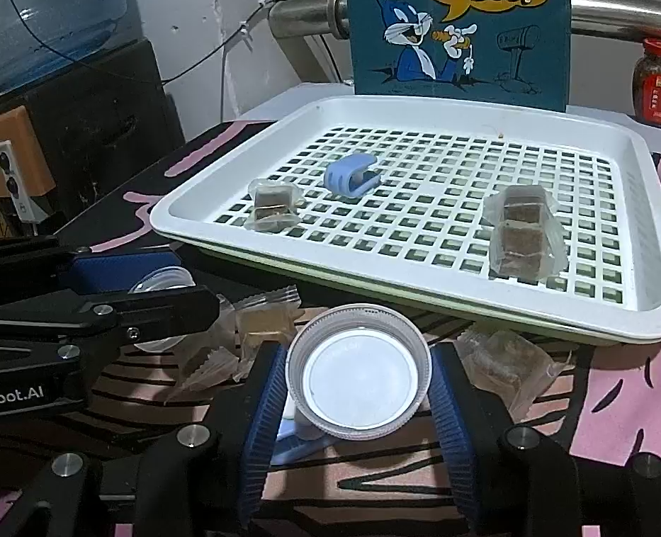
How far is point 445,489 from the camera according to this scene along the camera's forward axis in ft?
0.470

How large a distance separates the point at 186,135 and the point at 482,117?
1.536ft

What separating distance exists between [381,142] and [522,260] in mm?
207

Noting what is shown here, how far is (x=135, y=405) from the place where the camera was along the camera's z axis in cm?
19.2

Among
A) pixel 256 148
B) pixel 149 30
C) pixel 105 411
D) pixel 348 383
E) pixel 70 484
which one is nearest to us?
pixel 70 484

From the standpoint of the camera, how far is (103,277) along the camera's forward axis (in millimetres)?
177

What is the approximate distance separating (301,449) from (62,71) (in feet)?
1.621

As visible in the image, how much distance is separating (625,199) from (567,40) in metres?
0.215

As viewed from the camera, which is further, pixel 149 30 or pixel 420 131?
pixel 149 30

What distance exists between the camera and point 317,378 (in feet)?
0.411

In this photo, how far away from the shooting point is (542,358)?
0.540ft

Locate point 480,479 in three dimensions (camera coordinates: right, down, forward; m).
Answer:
(0.027, 0.040, 0.070)

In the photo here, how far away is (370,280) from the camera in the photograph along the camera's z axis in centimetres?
19.2

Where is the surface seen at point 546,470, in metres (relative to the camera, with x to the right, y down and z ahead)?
(0.039, 0.038, 0.066)

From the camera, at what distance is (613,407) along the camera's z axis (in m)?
0.151

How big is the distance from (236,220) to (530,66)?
0.345m

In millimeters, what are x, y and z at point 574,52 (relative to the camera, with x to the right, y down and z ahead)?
(847, -748, 1210)

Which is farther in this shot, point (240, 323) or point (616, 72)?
point (616, 72)

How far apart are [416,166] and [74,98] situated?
397 millimetres

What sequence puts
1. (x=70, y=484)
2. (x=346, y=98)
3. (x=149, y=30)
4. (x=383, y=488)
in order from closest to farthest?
(x=70, y=484) → (x=383, y=488) → (x=346, y=98) → (x=149, y=30)

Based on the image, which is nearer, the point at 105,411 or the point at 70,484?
the point at 70,484

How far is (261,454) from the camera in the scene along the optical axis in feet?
0.294

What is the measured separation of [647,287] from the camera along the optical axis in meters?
0.178
